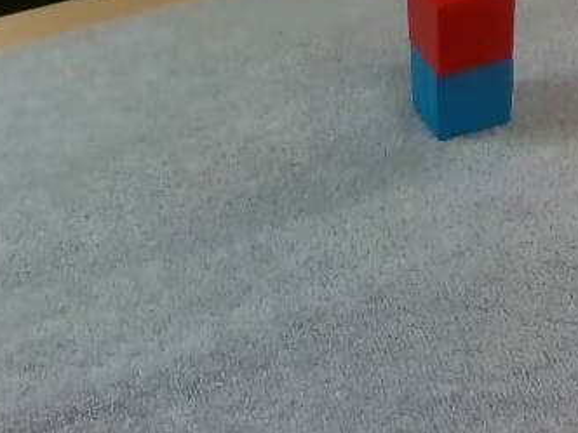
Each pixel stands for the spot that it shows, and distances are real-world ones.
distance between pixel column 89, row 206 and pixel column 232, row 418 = 6.5 inches
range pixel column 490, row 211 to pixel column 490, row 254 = 1.2 inches
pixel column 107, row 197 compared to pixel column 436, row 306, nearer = Pixel column 436, row 306
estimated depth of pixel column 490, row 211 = 19.5 inches
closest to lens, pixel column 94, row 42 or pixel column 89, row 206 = Pixel column 89, row 206
